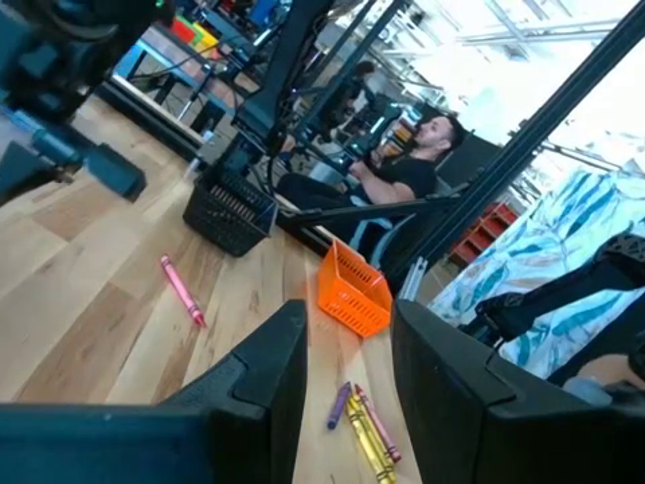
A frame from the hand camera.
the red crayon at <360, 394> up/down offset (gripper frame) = down: 0.266 m
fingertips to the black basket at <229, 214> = 0.437 m
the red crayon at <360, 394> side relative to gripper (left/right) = right
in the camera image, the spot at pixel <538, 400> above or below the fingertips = below
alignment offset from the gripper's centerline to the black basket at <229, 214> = left: 0.116 m / down: 0.090 m
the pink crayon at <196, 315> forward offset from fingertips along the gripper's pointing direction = 0.263 m
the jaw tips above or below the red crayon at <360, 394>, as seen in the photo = above
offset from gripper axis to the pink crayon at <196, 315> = left: 0.122 m / down: 0.145 m
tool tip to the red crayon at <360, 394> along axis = 0.301 m
